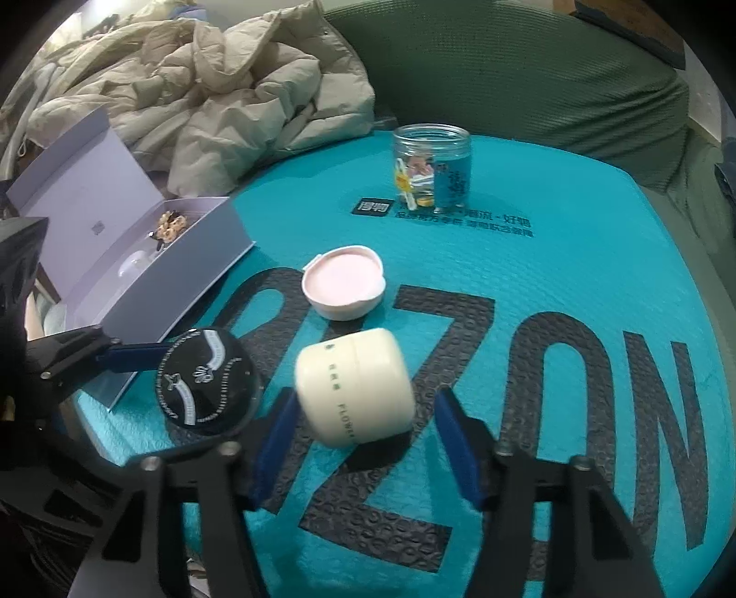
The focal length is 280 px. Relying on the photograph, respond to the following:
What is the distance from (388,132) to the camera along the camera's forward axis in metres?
0.47

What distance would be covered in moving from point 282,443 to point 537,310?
17.9 cm

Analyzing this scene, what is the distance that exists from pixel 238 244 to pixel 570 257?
0.31 m

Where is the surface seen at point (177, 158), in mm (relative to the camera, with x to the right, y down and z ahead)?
(-315, -267, 341)

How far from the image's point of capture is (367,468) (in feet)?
0.43

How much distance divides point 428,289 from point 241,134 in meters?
0.40

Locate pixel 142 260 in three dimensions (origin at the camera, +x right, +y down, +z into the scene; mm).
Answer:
(-274, -70, 264)

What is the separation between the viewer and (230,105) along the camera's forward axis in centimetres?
32.3

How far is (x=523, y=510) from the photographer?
4.9 centimetres

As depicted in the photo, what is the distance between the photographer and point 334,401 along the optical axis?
11.0 centimetres

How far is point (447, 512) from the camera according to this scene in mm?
110

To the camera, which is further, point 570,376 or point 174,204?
point 174,204

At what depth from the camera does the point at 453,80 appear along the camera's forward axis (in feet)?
1.22

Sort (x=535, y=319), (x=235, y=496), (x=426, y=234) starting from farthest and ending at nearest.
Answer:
(x=426, y=234), (x=535, y=319), (x=235, y=496)

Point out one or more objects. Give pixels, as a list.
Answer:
- green sofa [506,69]

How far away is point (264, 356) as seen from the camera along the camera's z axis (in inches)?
7.37

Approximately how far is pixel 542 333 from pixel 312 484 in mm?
168

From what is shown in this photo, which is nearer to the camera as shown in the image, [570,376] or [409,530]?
[409,530]
